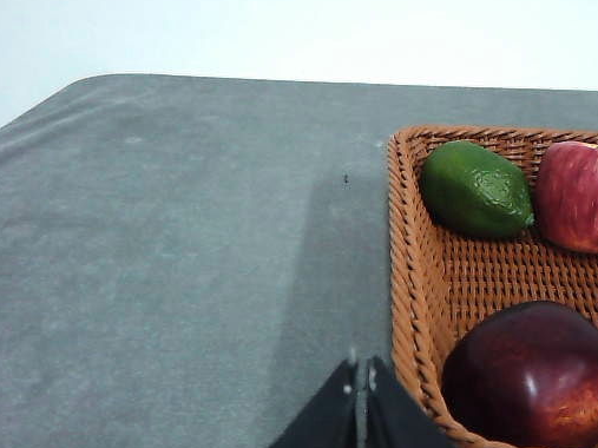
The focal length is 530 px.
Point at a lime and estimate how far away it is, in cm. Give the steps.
Position in the image: (475, 189)
Opposite edges: (424, 166), (533, 221)
Size in pixels = sqrt((533 - 424)^2 + (221 - 166)^2) = 122 px
Actual size: about 8.1 cm
Distance from the camera = focal length * actual size / size in pixels = 530 * 8.1 / 122 = 35.2 cm
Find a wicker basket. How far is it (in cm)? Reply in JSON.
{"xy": [428, 318], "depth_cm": 22.8}
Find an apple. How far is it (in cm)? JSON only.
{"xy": [596, 195], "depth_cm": 32.1}
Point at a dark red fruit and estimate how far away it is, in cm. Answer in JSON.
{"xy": [534, 376], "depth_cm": 19.4}
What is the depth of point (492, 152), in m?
0.365
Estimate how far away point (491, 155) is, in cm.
36.0
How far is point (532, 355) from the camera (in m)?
0.198
